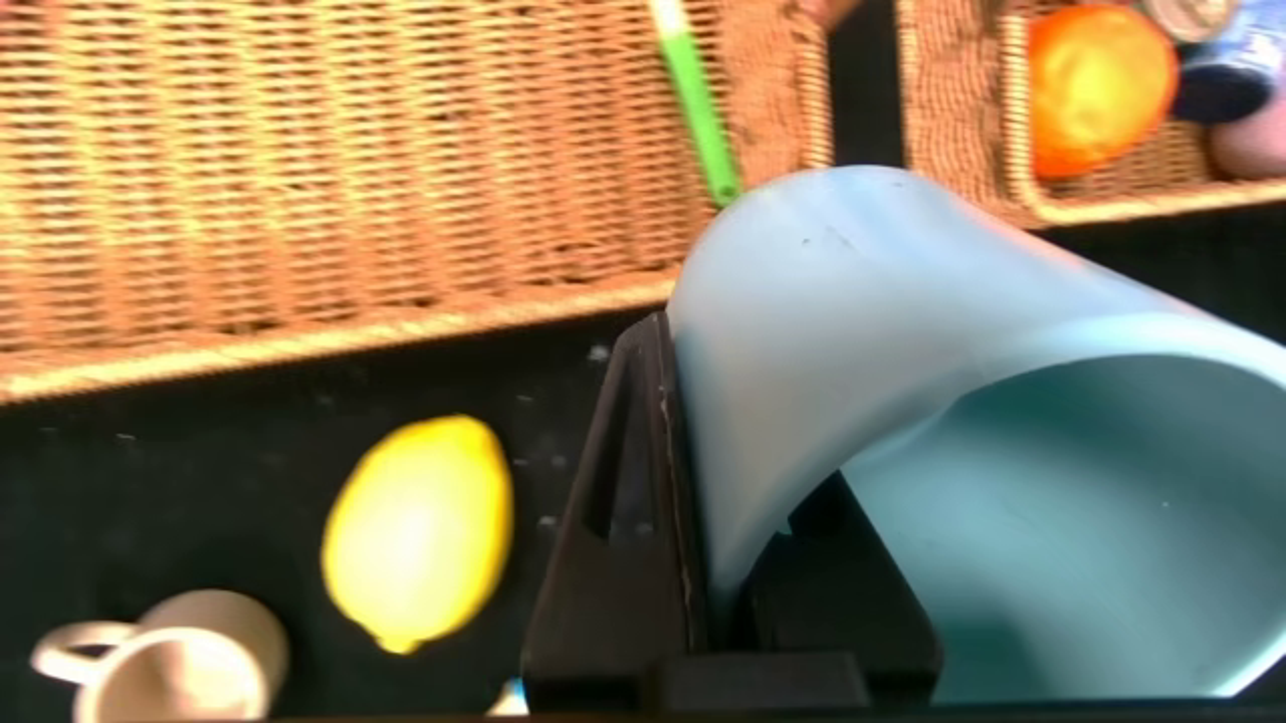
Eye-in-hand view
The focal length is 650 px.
To pick up the lemon at (x=422, y=515), how wide is it across? I need it in centimeters. Leave out the unit.
8.0
Where along the depth axis is the mug at (x=189, y=665), counting from the camera? I need it in centimeters. Leave out the unit.
24.8
distance from camera to the lemon at (x=422, y=515)? I need it in centimeters. Leave out the unit.
23.2
Length of the straight line joining the mug at (x=189, y=665) and the lemon at (x=422, y=515)? I need it in centimeters. Leave out the unit.
11.6
